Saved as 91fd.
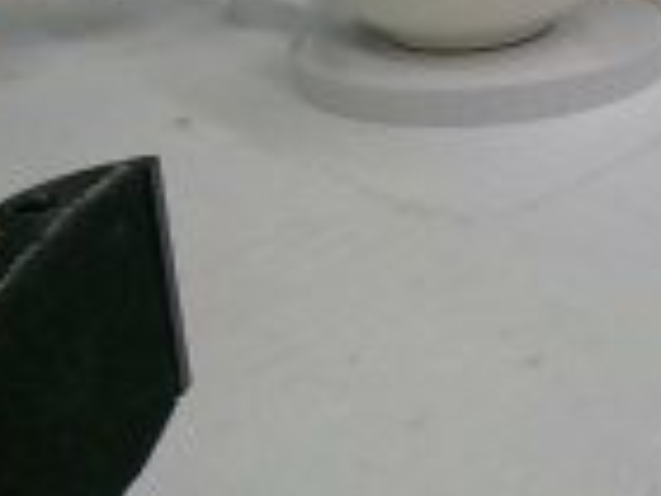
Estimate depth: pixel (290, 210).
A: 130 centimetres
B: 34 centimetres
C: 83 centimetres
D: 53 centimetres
B
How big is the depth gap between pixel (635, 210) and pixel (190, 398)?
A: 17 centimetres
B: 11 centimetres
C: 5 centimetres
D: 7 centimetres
C
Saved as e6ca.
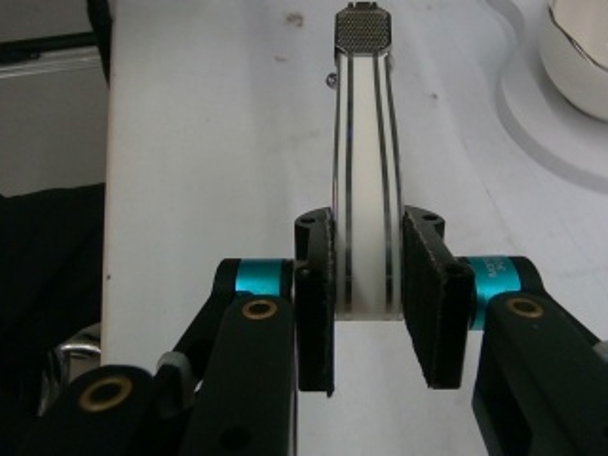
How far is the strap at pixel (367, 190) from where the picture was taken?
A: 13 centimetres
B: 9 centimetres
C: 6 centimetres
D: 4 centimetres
B
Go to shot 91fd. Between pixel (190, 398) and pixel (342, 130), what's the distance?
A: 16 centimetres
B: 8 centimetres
A
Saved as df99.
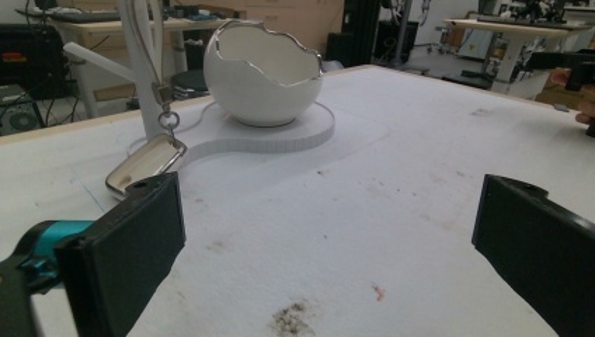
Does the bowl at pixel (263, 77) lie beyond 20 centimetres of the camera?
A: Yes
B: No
A
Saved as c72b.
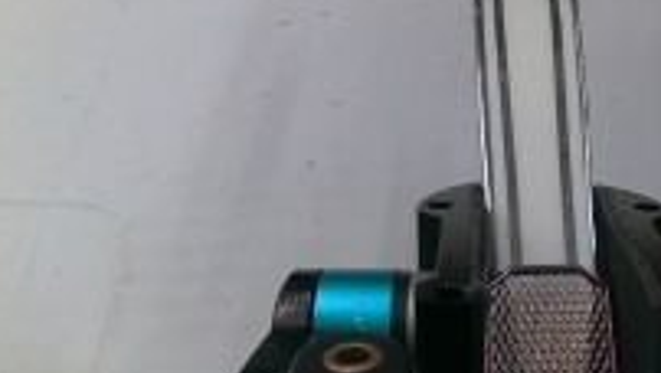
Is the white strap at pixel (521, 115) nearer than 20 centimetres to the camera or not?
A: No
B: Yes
B
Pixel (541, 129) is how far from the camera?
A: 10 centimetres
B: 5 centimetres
A
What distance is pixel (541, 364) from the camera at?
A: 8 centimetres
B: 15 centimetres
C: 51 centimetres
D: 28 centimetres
A
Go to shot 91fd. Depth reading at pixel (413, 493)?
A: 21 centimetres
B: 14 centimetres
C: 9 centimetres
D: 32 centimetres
A
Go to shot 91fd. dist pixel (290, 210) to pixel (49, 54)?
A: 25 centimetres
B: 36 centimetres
A
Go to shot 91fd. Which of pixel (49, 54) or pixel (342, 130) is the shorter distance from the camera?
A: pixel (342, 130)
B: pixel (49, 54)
A
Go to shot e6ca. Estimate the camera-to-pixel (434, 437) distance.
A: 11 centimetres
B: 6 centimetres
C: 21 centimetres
C
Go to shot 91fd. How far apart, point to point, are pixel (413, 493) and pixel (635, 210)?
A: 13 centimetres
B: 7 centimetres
A
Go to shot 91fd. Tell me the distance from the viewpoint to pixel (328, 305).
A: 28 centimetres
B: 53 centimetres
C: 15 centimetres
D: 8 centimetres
A
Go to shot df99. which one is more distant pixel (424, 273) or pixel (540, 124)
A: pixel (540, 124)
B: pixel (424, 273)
A
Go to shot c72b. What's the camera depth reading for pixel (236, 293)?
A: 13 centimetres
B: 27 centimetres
B
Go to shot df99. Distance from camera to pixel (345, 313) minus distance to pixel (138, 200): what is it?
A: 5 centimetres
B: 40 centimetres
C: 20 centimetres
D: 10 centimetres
D
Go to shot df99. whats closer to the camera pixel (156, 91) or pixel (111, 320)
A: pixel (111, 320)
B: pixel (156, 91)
A
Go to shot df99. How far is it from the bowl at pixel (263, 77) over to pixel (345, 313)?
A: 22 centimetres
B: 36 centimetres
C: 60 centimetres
A
